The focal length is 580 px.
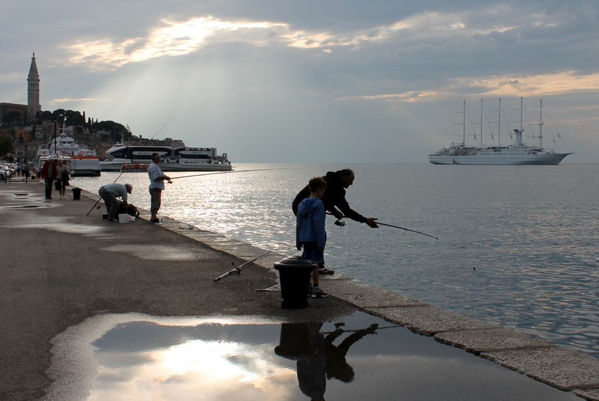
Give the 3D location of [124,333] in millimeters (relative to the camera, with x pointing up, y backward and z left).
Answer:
(-1317, -5705, 1725)

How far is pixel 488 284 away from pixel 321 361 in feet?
27.9

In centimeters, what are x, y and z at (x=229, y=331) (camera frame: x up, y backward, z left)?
(-132, -584, 71)

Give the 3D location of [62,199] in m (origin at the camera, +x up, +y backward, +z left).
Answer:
(0.06, -26.35, 10.81)

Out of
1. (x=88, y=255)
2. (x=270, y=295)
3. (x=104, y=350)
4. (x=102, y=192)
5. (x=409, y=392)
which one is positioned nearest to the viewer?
(x=409, y=392)

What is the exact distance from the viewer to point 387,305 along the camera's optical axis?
22.7 ft

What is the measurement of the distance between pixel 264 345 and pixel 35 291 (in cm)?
364

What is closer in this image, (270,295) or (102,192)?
(270,295)

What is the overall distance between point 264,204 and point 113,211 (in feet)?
74.7

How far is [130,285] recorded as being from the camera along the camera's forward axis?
26.0 ft

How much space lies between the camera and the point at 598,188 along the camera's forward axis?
72.9 m

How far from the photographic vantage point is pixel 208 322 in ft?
20.2

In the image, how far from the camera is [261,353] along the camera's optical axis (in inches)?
202

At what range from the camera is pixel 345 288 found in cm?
792

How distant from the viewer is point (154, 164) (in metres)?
15.9

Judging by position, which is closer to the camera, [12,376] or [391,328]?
[12,376]

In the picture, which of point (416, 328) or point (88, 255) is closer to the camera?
point (416, 328)

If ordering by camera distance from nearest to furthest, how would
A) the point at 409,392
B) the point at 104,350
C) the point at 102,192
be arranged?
the point at 409,392, the point at 104,350, the point at 102,192

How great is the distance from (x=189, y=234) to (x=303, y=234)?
23.0 ft

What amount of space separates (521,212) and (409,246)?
751 inches

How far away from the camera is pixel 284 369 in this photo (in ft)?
15.6

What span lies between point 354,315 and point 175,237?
766cm

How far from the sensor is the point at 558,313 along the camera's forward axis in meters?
9.69
